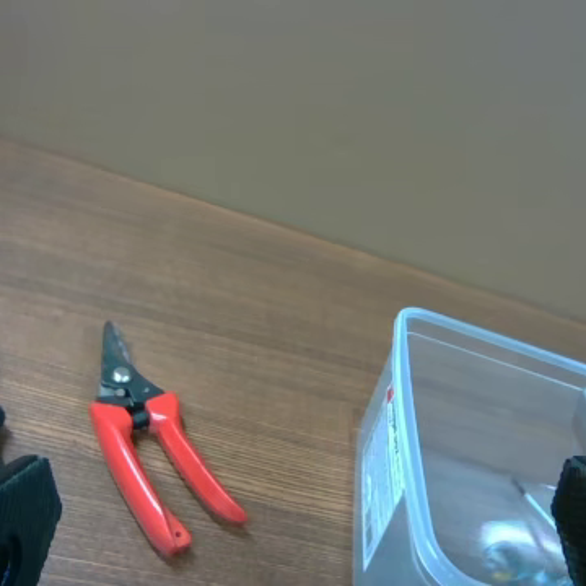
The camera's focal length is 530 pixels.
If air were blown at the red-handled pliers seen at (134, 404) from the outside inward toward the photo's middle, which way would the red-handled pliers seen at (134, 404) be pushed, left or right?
right
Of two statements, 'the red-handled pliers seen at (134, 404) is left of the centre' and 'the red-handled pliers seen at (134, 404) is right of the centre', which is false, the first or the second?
the second
